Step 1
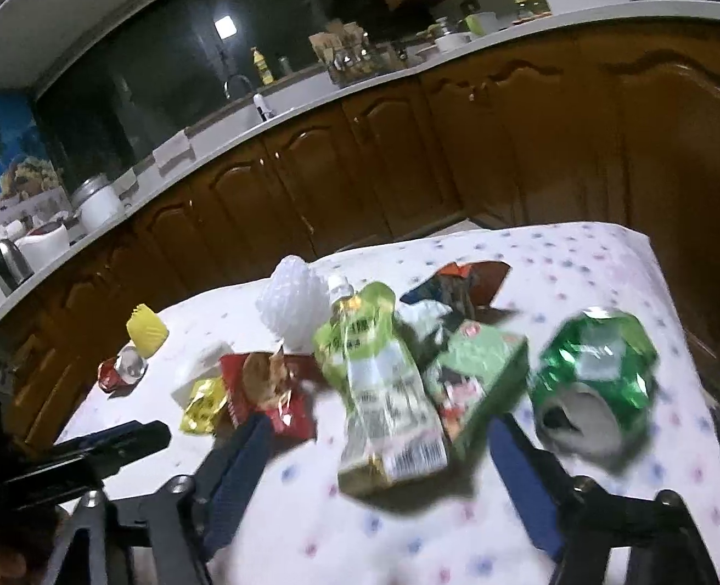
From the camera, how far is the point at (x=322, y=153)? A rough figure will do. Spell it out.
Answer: fifty-two inches
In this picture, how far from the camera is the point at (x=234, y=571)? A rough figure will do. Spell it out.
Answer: six inches
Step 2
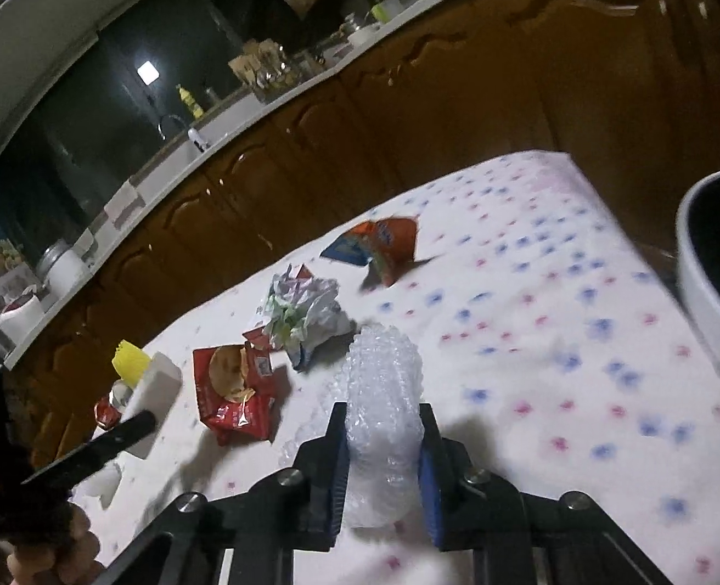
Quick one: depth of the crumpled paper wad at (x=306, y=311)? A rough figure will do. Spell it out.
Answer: ten inches
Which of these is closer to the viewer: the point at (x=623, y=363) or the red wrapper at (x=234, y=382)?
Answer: the point at (x=623, y=363)
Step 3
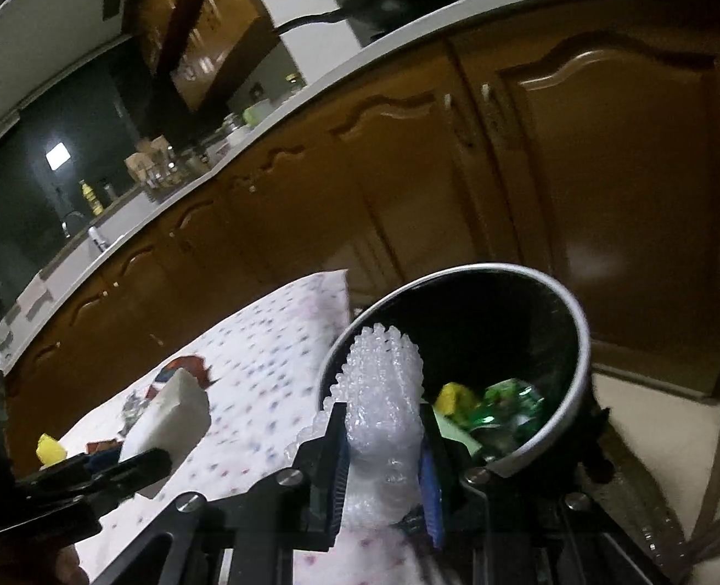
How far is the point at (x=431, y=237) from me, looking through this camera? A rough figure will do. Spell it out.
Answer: thirty inches
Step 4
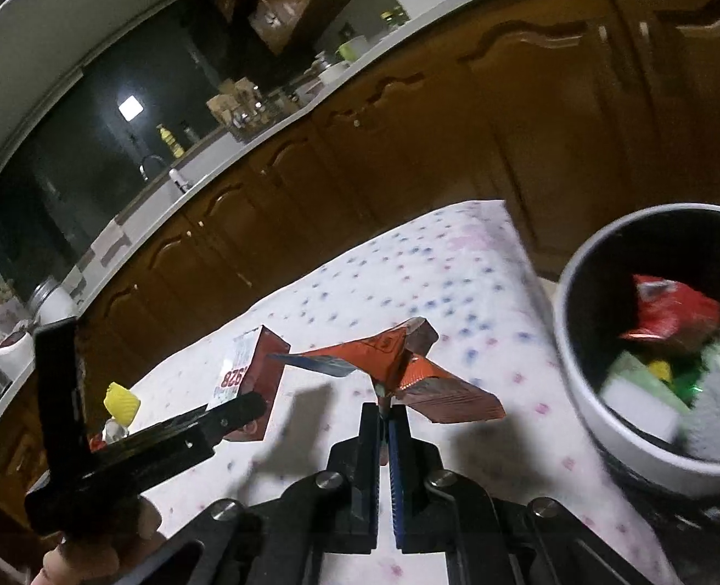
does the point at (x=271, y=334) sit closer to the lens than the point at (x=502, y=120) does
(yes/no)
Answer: yes
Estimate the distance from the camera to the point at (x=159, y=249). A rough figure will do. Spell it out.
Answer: fifty-two inches
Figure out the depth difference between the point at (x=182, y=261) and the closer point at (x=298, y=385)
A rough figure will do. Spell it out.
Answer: forty-two inches
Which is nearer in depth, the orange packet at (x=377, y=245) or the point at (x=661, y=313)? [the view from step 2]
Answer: the point at (x=661, y=313)
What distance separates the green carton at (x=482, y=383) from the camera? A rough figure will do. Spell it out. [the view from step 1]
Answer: seven inches
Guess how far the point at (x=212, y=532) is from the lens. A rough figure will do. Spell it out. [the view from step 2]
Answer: two inches
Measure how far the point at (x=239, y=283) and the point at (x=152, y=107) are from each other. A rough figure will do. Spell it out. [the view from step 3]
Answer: fifty-nine inches
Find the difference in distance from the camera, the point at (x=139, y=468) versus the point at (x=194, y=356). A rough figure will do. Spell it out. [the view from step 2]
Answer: two inches
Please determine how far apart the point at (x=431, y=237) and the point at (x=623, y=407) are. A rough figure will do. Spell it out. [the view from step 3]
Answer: twenty-three inches
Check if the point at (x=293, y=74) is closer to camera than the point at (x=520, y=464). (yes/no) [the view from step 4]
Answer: no
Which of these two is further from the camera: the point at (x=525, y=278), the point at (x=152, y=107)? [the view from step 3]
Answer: the point at (x=152, y=107)
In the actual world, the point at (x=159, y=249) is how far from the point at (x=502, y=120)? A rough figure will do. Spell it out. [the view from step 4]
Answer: fifty-five inches
